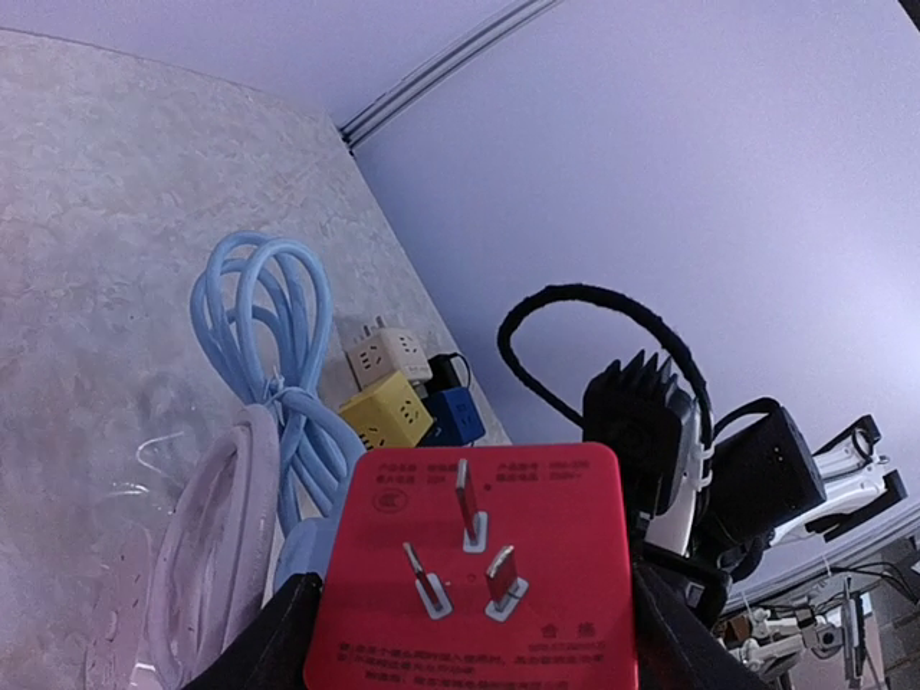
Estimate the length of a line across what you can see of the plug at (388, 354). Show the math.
Physical size ≈ 7.0 cm
Edges: (352, 371), (417, 342)
Size in the image = √((417 - 352)² + (371 - 342)²) = 71 px
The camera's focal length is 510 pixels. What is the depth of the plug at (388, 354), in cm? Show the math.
Distance from the camera = focal length × physical size / size in the image = 510 × 7.0 / 71 = 50.3 cm
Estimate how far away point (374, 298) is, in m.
0.606
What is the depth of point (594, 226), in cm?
71.3
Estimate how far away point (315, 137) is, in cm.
67.1
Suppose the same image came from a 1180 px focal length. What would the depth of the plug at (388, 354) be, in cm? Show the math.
Distance from the camera = focal length × physical size / size in the image = 1180 × 7.0 / 71 = 116.3 cm
